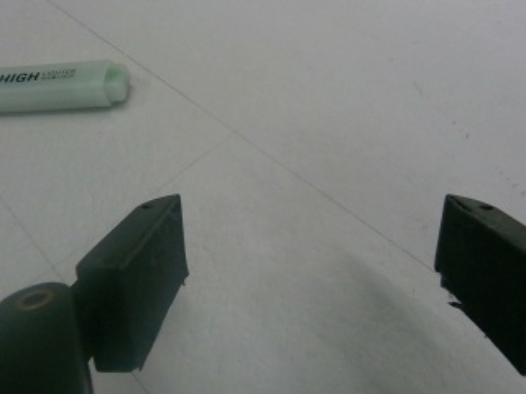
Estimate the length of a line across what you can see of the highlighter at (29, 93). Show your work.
Physical size ≈ 2.3 cm
Edge pixels: (28, 65), (31, 111)
Size in the image = sqrt((31 - 28)^2 + (111 - 65)^2) = 46 px
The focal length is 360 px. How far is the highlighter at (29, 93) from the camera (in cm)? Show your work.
Depth = focal length * physical size / size in the image = 360 * 2.3 / 46 = 18.0 cm
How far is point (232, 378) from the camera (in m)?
0.11
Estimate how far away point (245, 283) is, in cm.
12.8
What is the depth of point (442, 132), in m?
0.17
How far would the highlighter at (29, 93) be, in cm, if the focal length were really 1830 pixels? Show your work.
Depth = focal length * physical size / size in the image = 1830 * 2.3 / 46 = 91.5 cm
